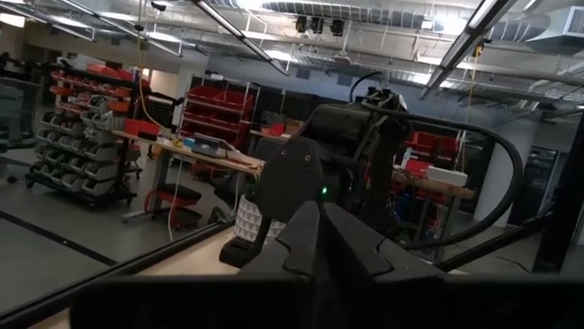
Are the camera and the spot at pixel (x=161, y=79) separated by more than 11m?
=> no
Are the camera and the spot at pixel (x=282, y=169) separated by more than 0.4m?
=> no
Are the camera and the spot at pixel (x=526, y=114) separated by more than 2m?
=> yes
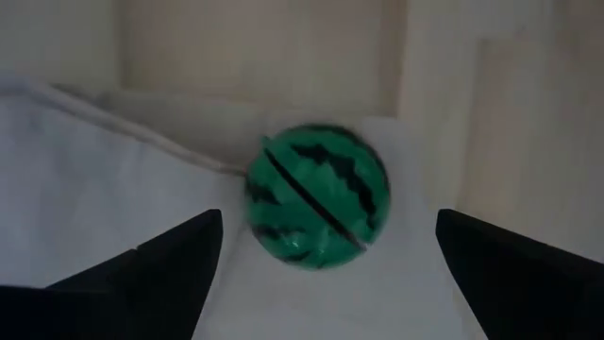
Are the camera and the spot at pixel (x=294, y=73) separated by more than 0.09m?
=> yes
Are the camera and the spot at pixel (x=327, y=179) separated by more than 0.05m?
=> yes
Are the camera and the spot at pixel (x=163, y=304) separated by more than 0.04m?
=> yes
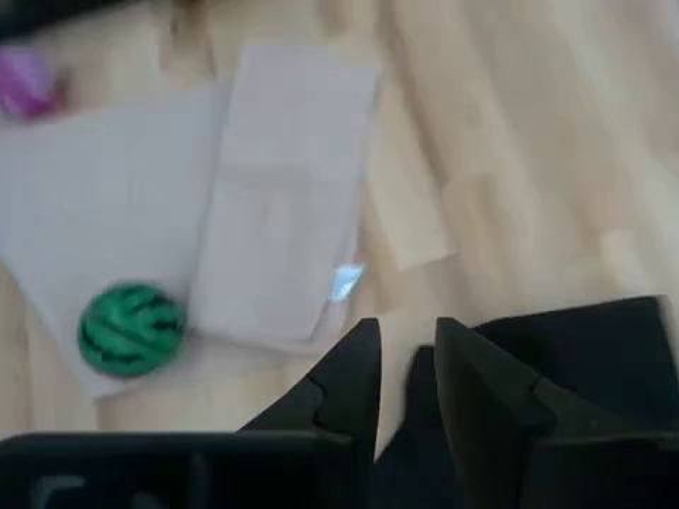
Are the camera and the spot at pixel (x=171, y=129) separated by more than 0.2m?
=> yes
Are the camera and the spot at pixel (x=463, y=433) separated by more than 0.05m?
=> yes
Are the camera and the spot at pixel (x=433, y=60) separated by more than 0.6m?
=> no
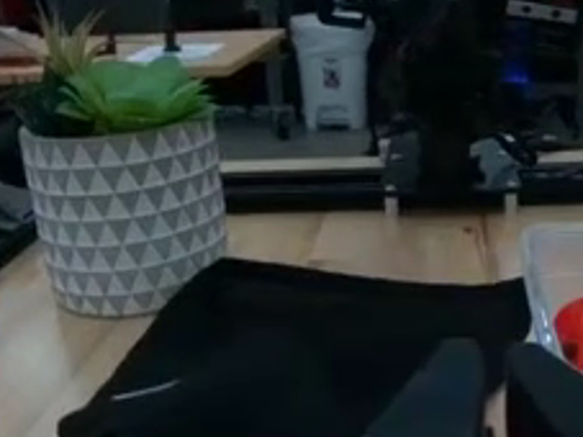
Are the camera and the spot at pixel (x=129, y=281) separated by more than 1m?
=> no
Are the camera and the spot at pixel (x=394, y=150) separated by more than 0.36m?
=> yes
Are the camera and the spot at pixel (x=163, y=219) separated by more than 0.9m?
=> no
